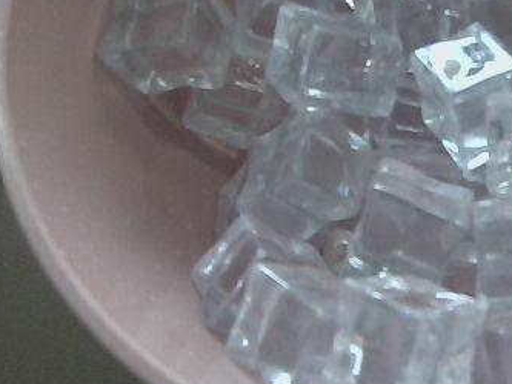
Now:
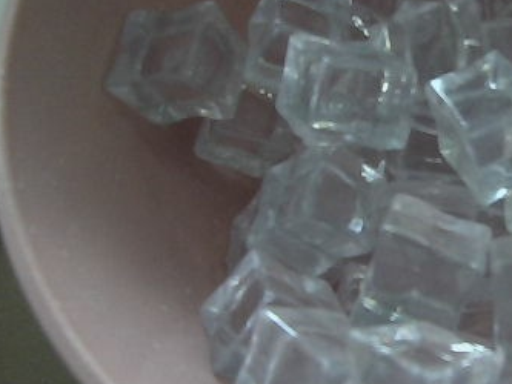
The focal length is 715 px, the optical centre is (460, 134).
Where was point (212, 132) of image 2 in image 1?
[201, 103]
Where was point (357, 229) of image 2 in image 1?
[345, 193]
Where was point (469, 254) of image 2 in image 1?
[453, 212]
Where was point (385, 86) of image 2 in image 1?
[371, 58]
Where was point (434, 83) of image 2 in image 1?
[419, 53]
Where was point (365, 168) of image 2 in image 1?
[351, 135]
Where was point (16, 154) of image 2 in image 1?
[16, 113]
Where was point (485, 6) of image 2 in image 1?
out of view
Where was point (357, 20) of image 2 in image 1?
out of view
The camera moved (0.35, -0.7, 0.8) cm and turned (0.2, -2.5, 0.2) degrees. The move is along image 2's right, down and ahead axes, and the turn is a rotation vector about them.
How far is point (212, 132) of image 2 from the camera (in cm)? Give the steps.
In image 1: (201, 103)
Lens distortion: small
Corrected for the turn = (201, 103) rotated by (-0.2, 2.5, -0.2) degrees = (236, 107)
Disparity in y = 107 - 132 = -25 px
Pixels from centre = 107 - 134 = -27 px
Depth = (focal length × move down - pixels from centre × move ahead) / disparity = (715 × (-0.7) - (-27) × 0.8) / (-25) = (-500.5 - (-21.6)) / (-25) = -478.9 / (-25) = 19.2 cm
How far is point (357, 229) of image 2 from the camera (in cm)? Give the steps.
In image 1: (345, 193)
Lens distortion: small
Corrected for the turn = (345, 193) rotated by (-0.2, 2.5, -0.2) degrees = (377, 195)
Disparity in y = 195 - 229 = -34 px
Pixels from centre = 195 - 134 = 61 px
Depth = (focal length × move down - pixels from centre × move ahead) / disparity = (715 × (-0.7) - 61 × 0.8) / (-34) = (-500.5 - 48.8) / (-34) = -549.3 / (-34) = 16.2 cm
